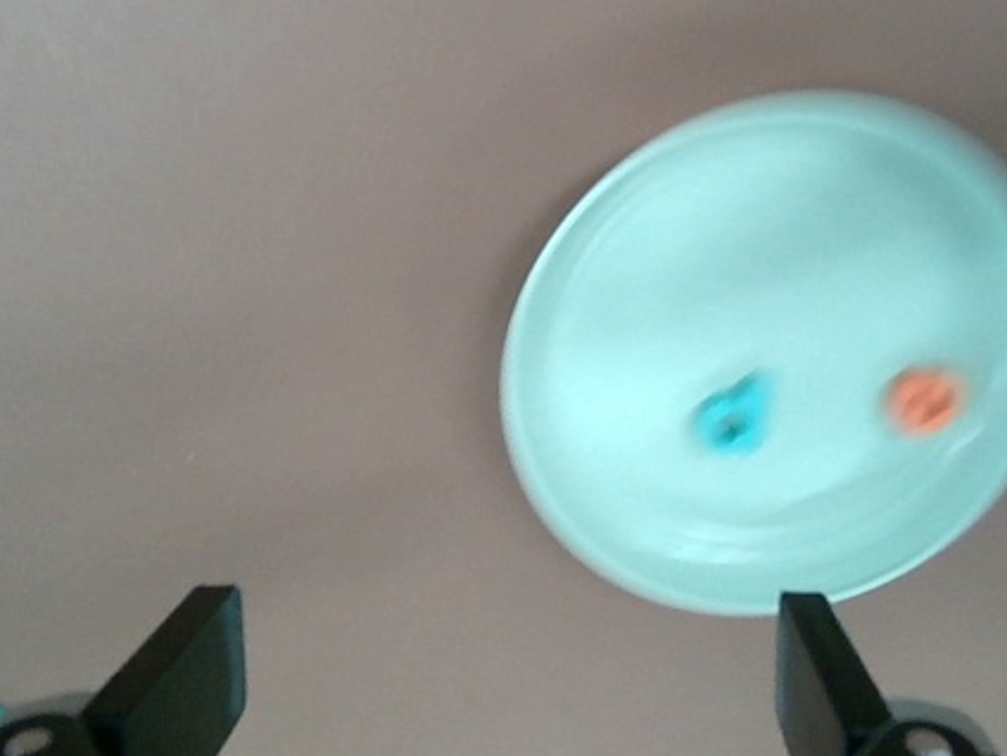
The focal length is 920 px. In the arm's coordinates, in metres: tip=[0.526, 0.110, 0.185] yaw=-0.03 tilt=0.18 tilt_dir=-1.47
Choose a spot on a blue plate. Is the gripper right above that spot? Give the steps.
Blue plate: at (720, 319)
Going straight down, the gripper lands at: (532, 304)
Error right in the image ≈ 0.069 m
Error up in the image ≈ -0.012 m
Image right, in the arm's axes = (cos(yaw), sin(yaw)) = (cos(-0.03), sin(-0.03)) = (1.000, -0.030)
Image up, in the arm's axes = (-sin(yaw), cos(yaw)) = (0.030, 1.000)
Move = error right × image right + error up × image up = 0.069 × (1.000, -0.030) + (-0.012) × (0.030, 1.000) = (0.069, -0.014) m
Goal = tip + move = (0.526, 0.110) + (0.069, -0.014) = (0.595, 0.096) m
Length of the move = √(0.069² + (-0.014)²) = 0.070 m
Lined up (within 0.02 m)? 0.070 ≥ 0.02, so no
